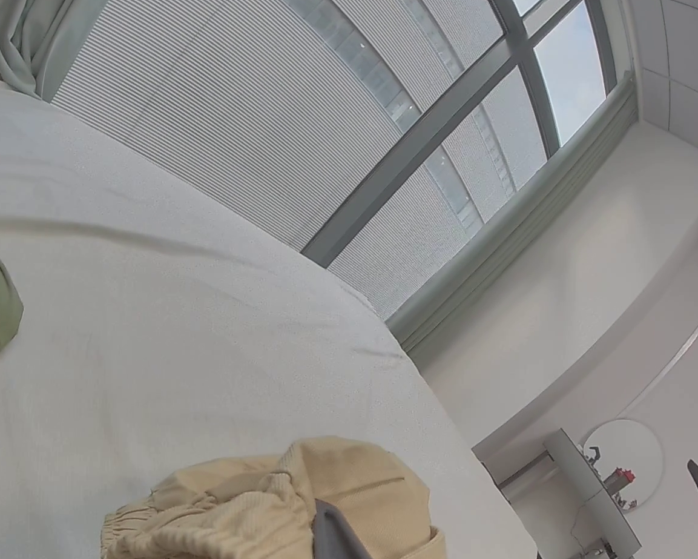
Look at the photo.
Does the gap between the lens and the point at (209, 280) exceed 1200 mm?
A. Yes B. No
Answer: B.
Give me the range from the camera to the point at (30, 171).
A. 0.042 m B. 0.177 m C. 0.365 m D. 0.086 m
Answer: C.
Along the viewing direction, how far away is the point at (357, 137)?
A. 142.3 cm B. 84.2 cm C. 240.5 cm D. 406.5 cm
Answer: A.
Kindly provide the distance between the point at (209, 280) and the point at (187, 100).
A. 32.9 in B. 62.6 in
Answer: A.
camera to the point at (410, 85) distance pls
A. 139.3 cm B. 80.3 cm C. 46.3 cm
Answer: A.
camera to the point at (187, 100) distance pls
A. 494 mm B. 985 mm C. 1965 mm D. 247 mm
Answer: B.
